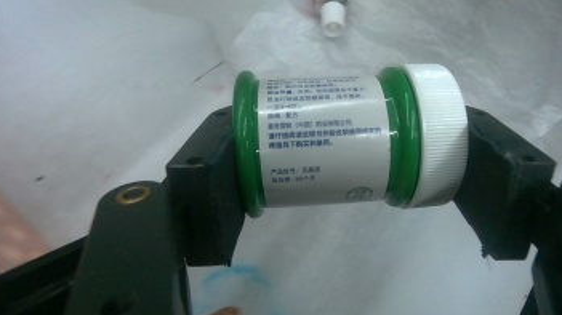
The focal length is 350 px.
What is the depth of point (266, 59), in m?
0.205
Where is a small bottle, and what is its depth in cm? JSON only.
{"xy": [349, 139], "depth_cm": 7.5}
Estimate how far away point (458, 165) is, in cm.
7.8
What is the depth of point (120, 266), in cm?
4.9
